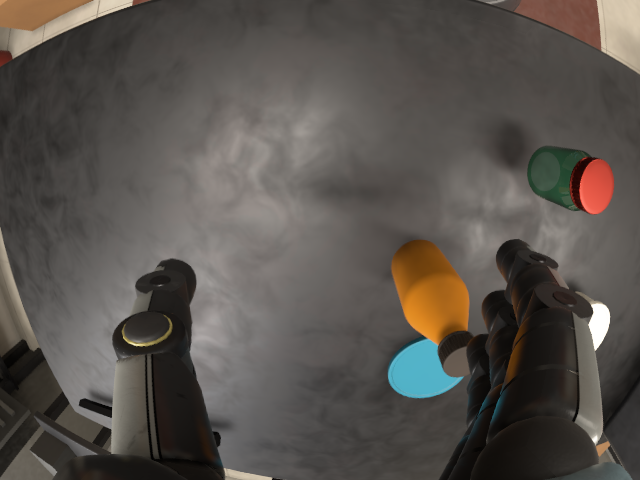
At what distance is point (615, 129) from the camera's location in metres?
0.27

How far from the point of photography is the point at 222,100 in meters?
0.31

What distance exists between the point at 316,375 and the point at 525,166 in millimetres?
414

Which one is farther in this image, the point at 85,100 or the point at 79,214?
the point at 79,214

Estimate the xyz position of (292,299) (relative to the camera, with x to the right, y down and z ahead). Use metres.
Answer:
(-0.036, 0.078, 0.393)

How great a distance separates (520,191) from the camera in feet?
1.05

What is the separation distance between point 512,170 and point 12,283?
3080 mm

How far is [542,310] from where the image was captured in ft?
0.24

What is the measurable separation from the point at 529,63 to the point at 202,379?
0.68 meters

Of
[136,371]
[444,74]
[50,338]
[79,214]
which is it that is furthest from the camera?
[50,338]

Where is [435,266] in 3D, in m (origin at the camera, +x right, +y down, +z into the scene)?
(0.110, 0.025, 0.275)

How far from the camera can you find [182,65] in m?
0.30

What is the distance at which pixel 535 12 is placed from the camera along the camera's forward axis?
80.2 centimetres

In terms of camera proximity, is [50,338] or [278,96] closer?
[278,96]

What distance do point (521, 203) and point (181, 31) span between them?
47.2 centimetres

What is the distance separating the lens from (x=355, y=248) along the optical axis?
0.36 meters

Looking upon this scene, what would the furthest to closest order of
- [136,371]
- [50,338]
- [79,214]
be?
[50,338], [79,214], [136,371]

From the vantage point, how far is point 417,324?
25.4cm

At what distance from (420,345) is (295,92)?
36.1cm

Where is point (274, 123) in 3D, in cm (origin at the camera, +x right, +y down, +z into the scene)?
(-5.1, -12.9, 32.0)

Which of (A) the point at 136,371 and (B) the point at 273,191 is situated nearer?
(A) the point at 136,371

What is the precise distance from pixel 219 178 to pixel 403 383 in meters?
0.39

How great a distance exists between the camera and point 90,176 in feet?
1.17
